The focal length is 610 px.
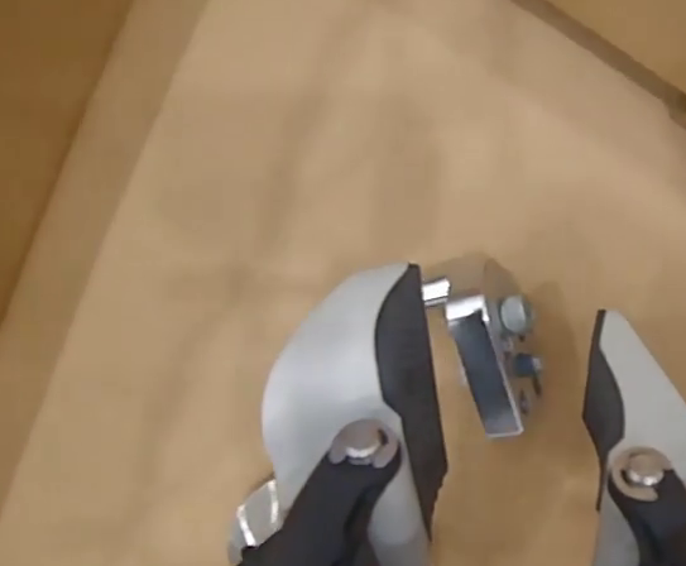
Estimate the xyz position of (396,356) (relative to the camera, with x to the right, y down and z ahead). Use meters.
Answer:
(0.010, 0.014, 0.111)

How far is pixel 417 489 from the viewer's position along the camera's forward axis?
0.319 ft

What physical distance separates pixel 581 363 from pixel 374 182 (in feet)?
0.237

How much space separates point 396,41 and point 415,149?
2.5cm

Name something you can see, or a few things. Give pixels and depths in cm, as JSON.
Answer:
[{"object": "metal bracket", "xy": [485, 370], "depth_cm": 13.2}]

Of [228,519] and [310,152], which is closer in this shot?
[310,152]

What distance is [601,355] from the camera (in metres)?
0.110

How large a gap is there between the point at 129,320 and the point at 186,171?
44 millimetres

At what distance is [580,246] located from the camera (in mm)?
147

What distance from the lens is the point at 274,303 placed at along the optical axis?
0.167 metres

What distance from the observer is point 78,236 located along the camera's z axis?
6.91 inches

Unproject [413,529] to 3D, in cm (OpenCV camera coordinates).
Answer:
(1.1, 3.9, 9.3)

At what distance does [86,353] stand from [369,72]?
0.109m

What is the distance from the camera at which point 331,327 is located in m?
0.113

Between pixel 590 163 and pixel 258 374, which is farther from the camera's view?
pixel 258 374

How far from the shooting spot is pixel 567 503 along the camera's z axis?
16.1 cm

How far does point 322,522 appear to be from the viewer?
82 millimetres
